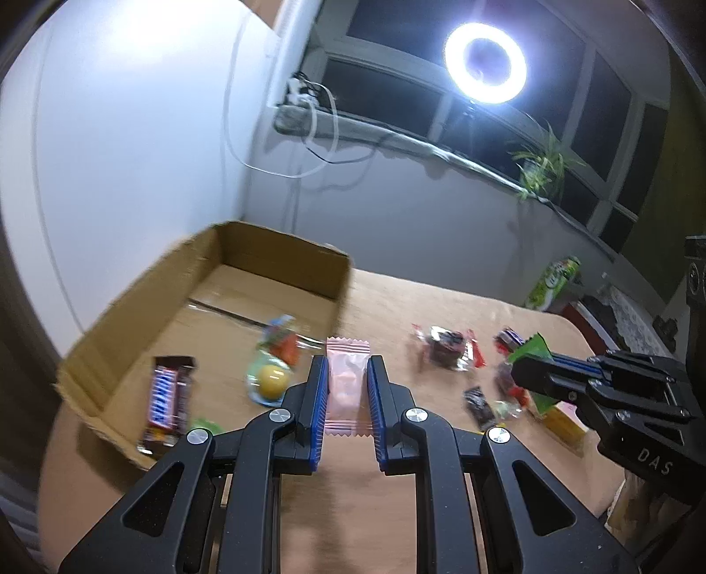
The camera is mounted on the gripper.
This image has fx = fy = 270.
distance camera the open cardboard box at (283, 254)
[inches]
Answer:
The open cardboard box at (283, 254) sits about 11.9 inches away.
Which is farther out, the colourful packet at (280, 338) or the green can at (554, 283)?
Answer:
The green can is more distant.
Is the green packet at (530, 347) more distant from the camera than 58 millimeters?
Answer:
yep
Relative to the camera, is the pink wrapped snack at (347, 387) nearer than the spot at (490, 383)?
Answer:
yep
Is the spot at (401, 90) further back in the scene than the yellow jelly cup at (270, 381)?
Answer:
yep
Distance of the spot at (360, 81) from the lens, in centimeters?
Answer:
Close to 108.6 centimeters.
